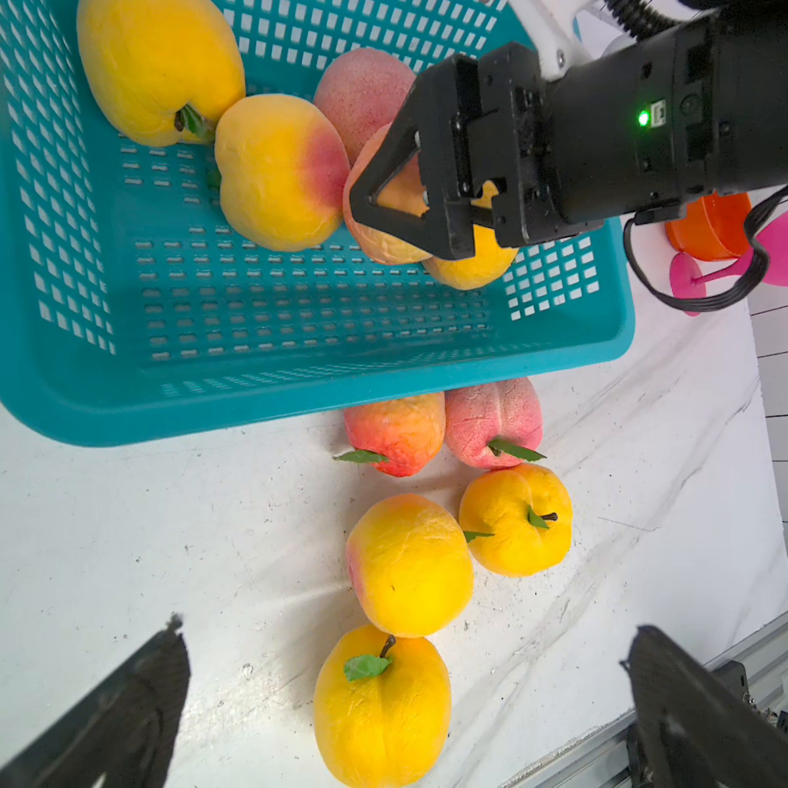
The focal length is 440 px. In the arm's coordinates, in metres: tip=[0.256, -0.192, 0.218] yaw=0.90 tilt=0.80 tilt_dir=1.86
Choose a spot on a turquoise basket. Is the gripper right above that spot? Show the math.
Turquoise basket: pixel (155, 329)
Spot straight below the gripper: (226, 533)
Offset right in the image ≈ -0.046 m
Offset up in the image ≈ 0.111 m
Image right, in the arm's axes = (cos(yaw), sin(yaw)) = (cos(0.90), sin(0.90)) = (0.622, 0.783)
Image up, in the arm's axes = (-sin(yaw), cos(yaw)) = (-0.783, 0.622)
Move = offset right · image right + offset up · image up = -0.046 · (0.622, 0.783) + 0.111 · (-0.783, 0.622) = (-0.116, 0.033) m
Goal = tip + move = (0.256, -0.192) + (-0.116, 0.033) = (0.140, -0.159) m
Distance to move = √((-0.116)² + 0.033²) = 0.121 m
Lined up (within 0.02 m)? 0.121 ≥ 0.02, so no
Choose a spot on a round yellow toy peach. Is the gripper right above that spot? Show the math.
Round yellow toy peach: pixel (278, 143)
Spot straight below the gripper: (226, 533)
Offset right in the image ≈ 0.002 m
Offset up in the image ≈ 0.193 m
Image right, in the arm's axes = (cos(yaw), sin(yaw)) = (cos(0.90), sin(0.90)) = (0.622, 0.783)
Image up, in the arm's axes = (-sin(yaw), cos(yaw)) = (-0.783, 0.622)
Move = offset right · image right + offset up · image up = 0.002 · (0.622, 0.783) + 0.193 · (-0.783, 0.622) = (-0.150, 0.122) m
Goal = tip + move = (0.256, -0.192) + (-0.150, 0.122) = (0.106, -0.070) m
Distance to move = √((-0.150)² + 0.122²) = 0.193 m
Lined up (within 0.02 m)? 0.193 ≥ 0.02, so no
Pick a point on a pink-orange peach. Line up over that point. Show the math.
Pink-orange peach: pixel (492, 412)
Spot straight below the gripper: (226, 533)
Offset right in the image ≈ 0.151 m
Offset up in the image ≈ 0.070 m
Image right, in the arm's axes = (cos(yaw), sin(yaw)) = (cos(0.90), sin(0.90)) = (0.622, 0.783)
Image up, in the arm's axes = (-sin(yaw), cos(yaw)) = (-0.783, 0.622)
Move = offset right · image right + offset up · image up = 0.151 · (0.622, 0.783) + 0.070 · (-0.783, 0.622) = (0.039, 0.162) m
Goal = tip + move = (0.256, -0.192) + (0.039, 0.162) = (0.295, -0.030) m
Distance to move = √(0.039² + 0.162²) = 0.167 m
Lined up before the move (within 0.02 m)? 0.167 ≥ 0.02, so no
